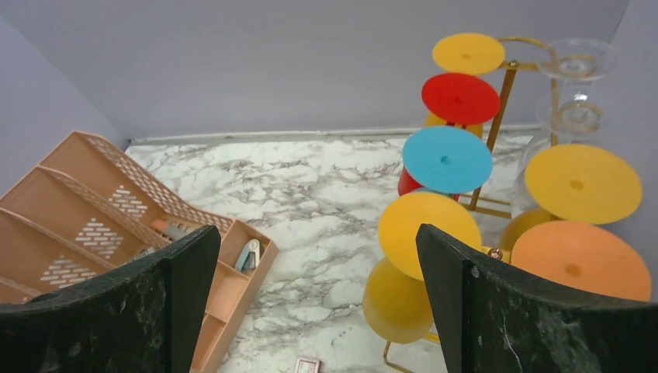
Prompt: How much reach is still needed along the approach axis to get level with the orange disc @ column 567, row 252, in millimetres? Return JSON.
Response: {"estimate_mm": 33}

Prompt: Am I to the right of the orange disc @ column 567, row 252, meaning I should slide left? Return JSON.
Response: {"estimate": false}

